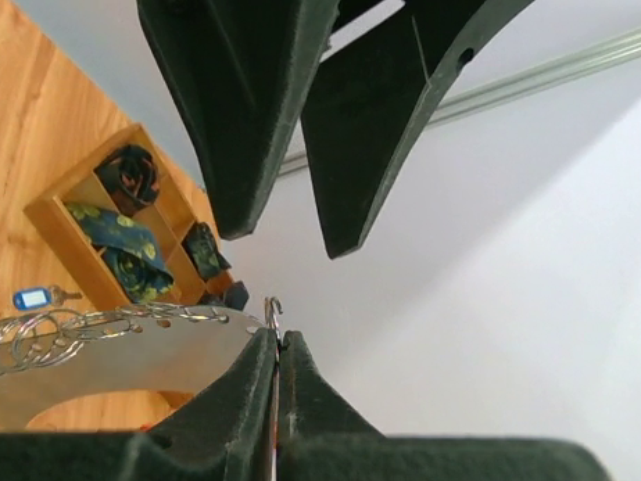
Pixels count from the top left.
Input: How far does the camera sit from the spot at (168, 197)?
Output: 86.2 cm or so.
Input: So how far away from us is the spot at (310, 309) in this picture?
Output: That's 91.9 cm.
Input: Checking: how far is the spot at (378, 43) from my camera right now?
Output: The depth is 19.7 cm.
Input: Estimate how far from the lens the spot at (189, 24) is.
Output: Close to 16.5 cm.
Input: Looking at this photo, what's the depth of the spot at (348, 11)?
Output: Approximately 19.4 cm.
